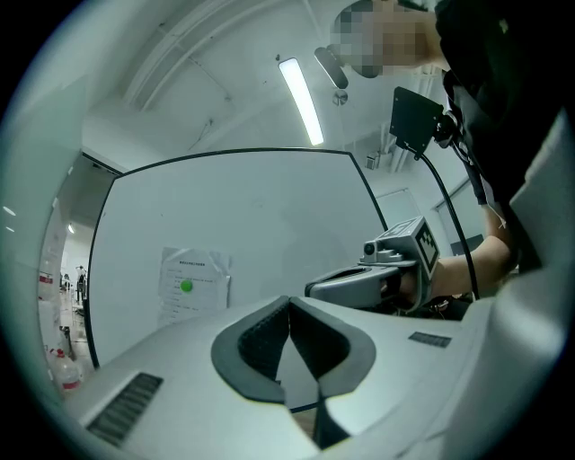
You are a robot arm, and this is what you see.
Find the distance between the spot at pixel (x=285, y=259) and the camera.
350 millimetres
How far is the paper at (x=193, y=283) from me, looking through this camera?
294 millimetres
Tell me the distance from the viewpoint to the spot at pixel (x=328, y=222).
409 millimetres
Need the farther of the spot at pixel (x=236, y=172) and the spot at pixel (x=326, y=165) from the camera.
the spot at pixel (x=326, y=165)
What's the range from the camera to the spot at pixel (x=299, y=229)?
387 millimetres
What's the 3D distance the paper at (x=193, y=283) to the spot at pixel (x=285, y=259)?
248 millimetres
